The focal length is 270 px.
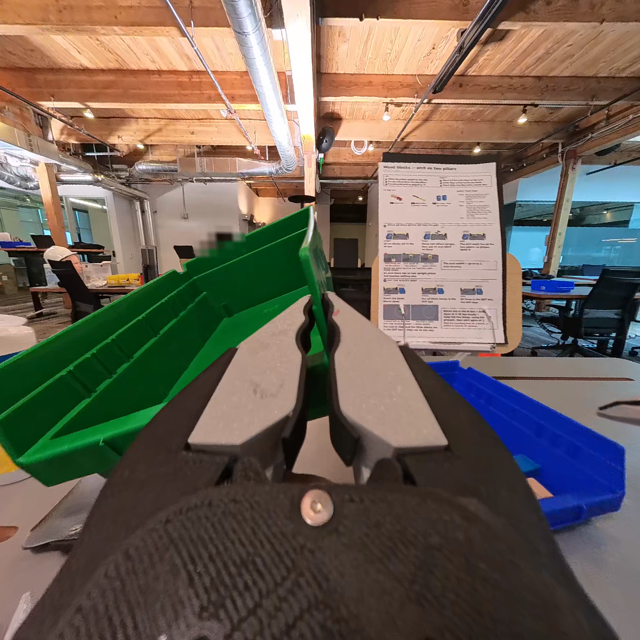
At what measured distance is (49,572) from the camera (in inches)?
10.68

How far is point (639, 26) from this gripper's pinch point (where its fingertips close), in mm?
4698

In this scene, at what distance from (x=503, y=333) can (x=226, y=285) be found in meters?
0.603

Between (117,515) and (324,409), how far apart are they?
0.324 feet

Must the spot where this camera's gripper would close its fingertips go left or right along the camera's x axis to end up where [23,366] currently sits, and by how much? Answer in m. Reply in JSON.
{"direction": "left", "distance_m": 0.181}

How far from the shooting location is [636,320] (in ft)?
12.435

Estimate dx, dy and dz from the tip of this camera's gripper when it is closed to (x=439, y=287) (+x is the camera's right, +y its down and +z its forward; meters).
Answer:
(0.278, -0.061, 0.470)

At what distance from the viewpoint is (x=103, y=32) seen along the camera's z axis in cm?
249.8

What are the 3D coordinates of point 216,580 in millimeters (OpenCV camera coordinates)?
(-16, 40, 41)

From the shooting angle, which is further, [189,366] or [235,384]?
[189,366]

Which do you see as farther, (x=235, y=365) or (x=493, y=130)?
(x=493, y=130)

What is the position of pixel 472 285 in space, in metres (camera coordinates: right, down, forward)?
(0.351, -0.080, 0.620)

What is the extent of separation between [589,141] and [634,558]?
695.3 cm

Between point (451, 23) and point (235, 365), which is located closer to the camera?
point (235, 365)

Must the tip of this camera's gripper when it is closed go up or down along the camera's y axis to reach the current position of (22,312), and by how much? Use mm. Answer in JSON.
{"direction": "up", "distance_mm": 113}

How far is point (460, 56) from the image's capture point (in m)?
2.640

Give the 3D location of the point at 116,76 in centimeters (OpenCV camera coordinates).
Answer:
(-268.6, -320.9, 353.9)

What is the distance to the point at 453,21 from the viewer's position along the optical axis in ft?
8.037

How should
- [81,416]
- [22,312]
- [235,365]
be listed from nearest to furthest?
[235,365] → [81,416] → [22,312]

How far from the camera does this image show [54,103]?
12.068 ft

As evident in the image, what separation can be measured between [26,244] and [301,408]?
240.07 inches

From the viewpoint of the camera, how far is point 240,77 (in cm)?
354.2

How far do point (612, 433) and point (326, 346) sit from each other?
2.265ft

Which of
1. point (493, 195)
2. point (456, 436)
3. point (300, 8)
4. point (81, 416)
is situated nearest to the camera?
point (456, 436)

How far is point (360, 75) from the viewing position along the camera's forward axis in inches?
140.83

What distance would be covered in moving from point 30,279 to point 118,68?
3214 mm

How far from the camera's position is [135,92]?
11.755 feet
